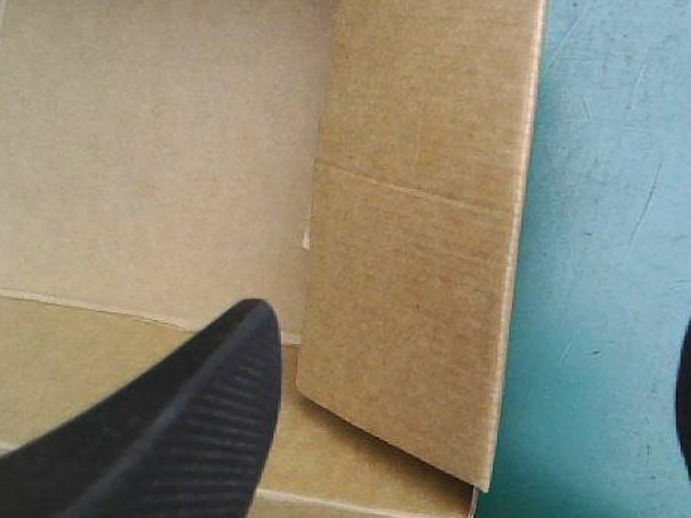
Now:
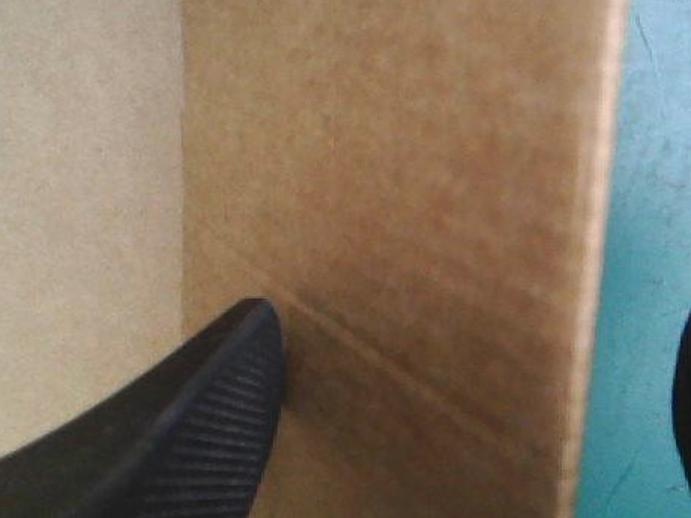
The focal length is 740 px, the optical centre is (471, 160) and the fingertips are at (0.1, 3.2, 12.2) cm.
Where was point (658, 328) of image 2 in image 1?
[589, 259]
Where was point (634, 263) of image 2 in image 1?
[577, 223]
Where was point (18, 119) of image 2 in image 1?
[253, 126]
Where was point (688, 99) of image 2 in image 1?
[607, 139]
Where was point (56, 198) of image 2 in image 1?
[268, 169]
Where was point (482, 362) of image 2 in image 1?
[486, 183]
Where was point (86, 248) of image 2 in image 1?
[281, 197]
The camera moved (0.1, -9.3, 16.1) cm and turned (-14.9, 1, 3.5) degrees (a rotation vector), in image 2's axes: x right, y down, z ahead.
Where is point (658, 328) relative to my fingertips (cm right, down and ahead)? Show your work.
In image 1: (589, 259)
Lens distortion: small
Without the rotation = (589, 259) rotated by (14.9, -1, -3.5) degrees = (576, 59)
Parallax in y = 59 - 328 = -269 px
Pixels from centre = 59 - 160 = -101 px
Depth = (focal length × move down - pixels from centre × move ahead) / parallax = (740 × (-9.3) - (-101) × 16.1) / (-269) = (-6882 - (-1626.1)) / (-269) = -5255.9 / (-269) = 19.5 cm
Right of the camera = (x - centre x) × depth / focal length = (658 - 471) × 19.5 / 740 = 4.9 cm
Down from the camera = (y - centre y) × depth / focal length = (328 - 160) × 19.5 / 740 = 4.4 cm
From the fingertips = (right, down, depth) - fingertips = (4.9, 4.4, 19.5) - (0.1, 3.2, 12.2) = (4.8, 1.2, 7.3) cm
Between the fingers? no
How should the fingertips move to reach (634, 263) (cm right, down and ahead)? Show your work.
In image 1: (577, 223)
Lens distortion: small
Without the rotation = (577, 223) rotated by (14.9, -1, -3.5) degrees = (563, 23)
Parallax in y = 23 - 263 = -240 px
Pixels from centre = 23 - 160 = -137 px
Depth = (focal length × move down - pixels from centre × move ahead) / parallax = (740 × (-9.3) - (-137) × 16.1) / (-240) = (-6882 - (-2205.7)) / (-240) = -4676.3 / (-240) = 19.5 cm
Right of the camera = (x - centre x) × depth / focal length = (634 - 471) × 19.5 / 740 = 4.3 cm
Down from the camera = (y - centre y) × depth / focal length = (263 - 160) × 19.5 / 740 = 2.7 cm
From the fingertips = (right, down, depth) - fingertips = (4.3, 2.7, 19.5) - (0.1, 3.2, 12.2) = (4.2, -0.5, 7.3) cm
Between the fingers? no
